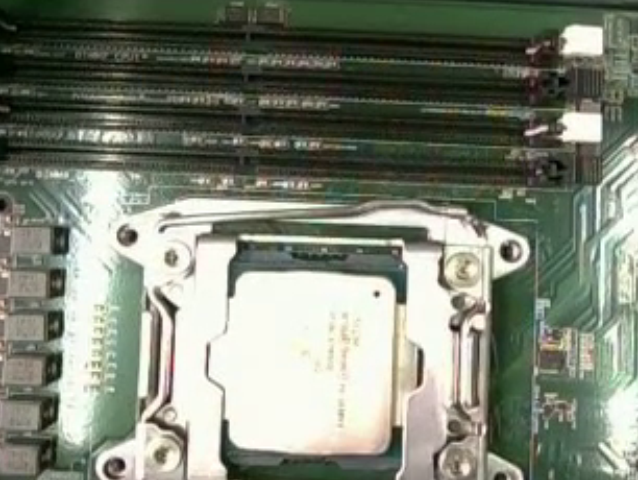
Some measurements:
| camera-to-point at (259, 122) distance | 20 cm |
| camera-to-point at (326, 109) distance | 20 cm |
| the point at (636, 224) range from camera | 20 cm |
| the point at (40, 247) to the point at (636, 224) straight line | 15 cm |
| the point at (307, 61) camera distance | 20 cm |
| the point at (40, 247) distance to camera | 20 cm |
